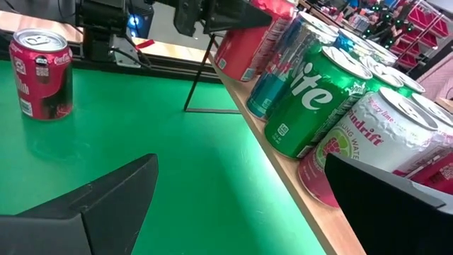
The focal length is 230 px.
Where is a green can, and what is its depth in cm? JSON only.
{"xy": [326, 91], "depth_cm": 21.4}
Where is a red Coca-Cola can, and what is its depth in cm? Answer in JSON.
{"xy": [39, 50], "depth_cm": 27.7}
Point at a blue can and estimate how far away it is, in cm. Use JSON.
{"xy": [308, 35], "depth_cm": 25.0}
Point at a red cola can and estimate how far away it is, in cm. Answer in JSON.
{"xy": [245, 49], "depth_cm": 29.3}
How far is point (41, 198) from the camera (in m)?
0.274
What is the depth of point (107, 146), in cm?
36.0
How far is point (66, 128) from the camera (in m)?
0.353
